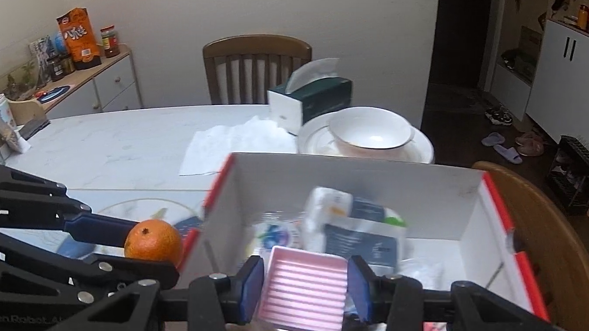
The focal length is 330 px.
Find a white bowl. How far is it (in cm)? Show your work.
Position in the image: (368, 128)
Edge pixels: (328, 125), (413, 130)
Apparent size = √((413 − 328)² + (130 − 125)²) = 85 px
Physical size ≈ 11.7 cm
Distance = focal length × physical size ÷ apparent size = 330 × 11.7 ÷ 85 = 45.4 cm
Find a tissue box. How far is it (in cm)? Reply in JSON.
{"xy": [327, 95], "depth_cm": 57.3}
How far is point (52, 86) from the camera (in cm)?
90.9
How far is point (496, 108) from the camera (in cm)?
241.6
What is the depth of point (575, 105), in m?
1.489
